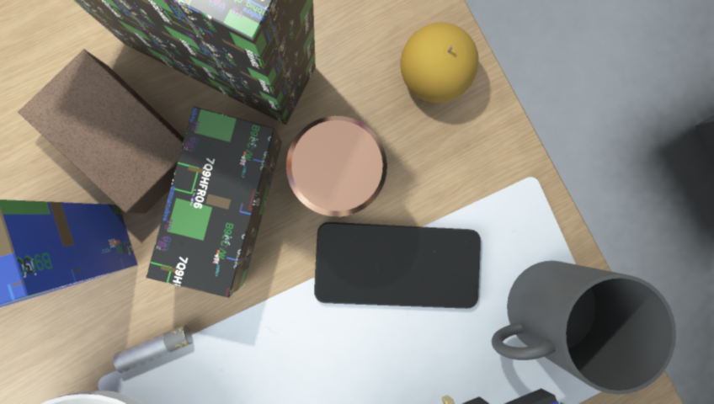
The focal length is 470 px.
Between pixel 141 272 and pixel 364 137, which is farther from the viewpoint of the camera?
pixel 141 272

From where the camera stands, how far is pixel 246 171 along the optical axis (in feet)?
1.21

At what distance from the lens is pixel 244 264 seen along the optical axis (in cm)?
40.6

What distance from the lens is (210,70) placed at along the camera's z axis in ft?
1.18

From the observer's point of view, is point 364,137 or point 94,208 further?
point 94,208

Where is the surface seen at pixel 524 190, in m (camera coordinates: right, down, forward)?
(0.164, -0.011, 0.462)

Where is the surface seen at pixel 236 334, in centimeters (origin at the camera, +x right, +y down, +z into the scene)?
(-11.2, 12.3, 43.8)

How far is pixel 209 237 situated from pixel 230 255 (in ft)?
0.07

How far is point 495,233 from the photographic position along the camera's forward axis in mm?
459

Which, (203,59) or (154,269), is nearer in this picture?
(203,59)

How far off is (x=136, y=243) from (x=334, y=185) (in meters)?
0.22

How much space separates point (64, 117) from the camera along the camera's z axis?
1.272ft

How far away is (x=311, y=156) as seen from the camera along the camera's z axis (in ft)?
1.11

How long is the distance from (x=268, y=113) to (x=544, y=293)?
288 millimetres

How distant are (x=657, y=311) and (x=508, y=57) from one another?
3.630ft

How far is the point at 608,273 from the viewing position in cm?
36.6

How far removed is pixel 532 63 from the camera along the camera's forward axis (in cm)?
134.6

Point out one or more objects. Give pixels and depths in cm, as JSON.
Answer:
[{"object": "phone", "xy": [396, 265], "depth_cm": 44.3}, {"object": "box", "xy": [215, 204], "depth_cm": 36.7}, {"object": "mug", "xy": [600, 325], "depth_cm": 44.8}, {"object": "battery", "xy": [152, 348], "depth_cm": 41.4}]
